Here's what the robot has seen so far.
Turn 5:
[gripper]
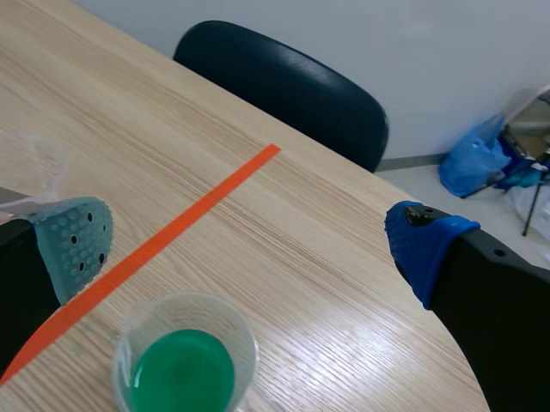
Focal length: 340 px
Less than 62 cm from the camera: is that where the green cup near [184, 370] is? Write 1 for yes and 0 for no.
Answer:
1
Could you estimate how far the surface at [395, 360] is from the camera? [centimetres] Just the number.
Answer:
34.3
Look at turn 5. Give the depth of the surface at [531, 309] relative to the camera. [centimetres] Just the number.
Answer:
6.3
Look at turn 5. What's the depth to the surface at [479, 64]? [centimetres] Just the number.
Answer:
136.1
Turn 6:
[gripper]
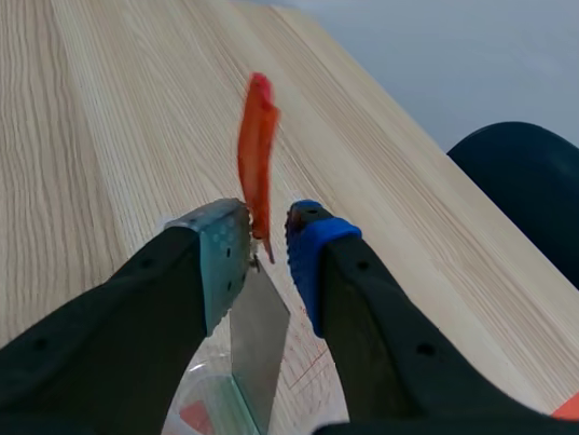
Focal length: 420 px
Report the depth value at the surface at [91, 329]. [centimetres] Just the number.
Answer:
6.7
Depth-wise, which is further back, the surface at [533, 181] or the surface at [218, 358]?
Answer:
surface at [533, 181]
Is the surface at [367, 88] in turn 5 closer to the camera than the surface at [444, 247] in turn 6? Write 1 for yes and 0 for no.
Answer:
0
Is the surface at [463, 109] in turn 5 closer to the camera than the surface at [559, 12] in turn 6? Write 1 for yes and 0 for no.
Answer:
0
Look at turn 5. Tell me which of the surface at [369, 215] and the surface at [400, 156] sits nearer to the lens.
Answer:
surface at [369, 215]
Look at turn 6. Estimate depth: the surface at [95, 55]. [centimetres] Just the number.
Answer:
43.4
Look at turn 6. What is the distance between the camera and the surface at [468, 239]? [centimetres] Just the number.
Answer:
41.3
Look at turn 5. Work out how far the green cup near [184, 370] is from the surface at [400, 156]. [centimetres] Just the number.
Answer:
161.1
